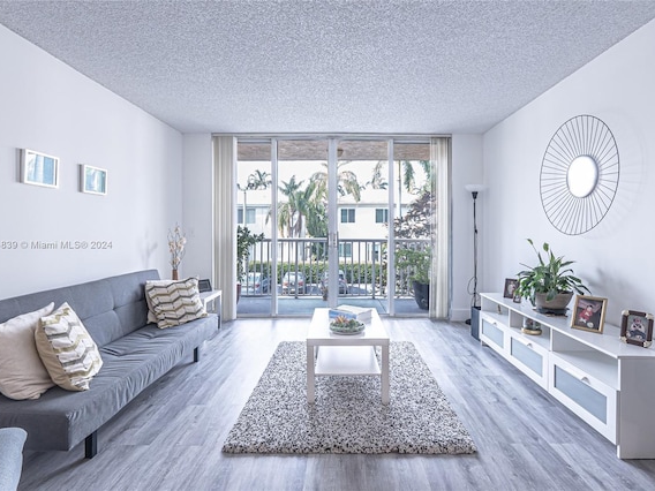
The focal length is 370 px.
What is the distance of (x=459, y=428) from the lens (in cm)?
221

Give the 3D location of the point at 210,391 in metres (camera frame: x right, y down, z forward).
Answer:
(-0.89, 1.11, 2.84)

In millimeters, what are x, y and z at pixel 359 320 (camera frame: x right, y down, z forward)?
(248, 586, 2883)

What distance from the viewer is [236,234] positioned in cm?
511

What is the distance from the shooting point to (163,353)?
2652mm

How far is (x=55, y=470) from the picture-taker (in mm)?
1895

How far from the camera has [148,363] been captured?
2.44 meters

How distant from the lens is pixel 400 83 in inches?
126

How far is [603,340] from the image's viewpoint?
222 cm

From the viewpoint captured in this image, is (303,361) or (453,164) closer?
(303,361)

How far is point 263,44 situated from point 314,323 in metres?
2.09

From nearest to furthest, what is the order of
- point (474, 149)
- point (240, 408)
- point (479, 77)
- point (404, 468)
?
point (404, 468)
point (240, 408)
point (479, 77)
point (474, 149)

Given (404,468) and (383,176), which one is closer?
(404,468)

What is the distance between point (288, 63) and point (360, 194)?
2493mm

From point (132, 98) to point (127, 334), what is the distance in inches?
88.9

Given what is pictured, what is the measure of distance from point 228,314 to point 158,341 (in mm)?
2177

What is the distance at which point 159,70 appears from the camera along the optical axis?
3.01m

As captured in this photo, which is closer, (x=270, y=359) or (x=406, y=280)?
(x=270, y=359)

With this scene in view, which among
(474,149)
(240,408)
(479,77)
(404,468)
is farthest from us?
(474,149)

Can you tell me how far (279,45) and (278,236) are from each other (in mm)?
2921

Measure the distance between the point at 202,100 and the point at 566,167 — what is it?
134 inches

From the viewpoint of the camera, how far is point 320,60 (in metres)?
2.80

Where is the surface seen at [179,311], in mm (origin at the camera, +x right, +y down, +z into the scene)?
(-1332, 596, 3370)
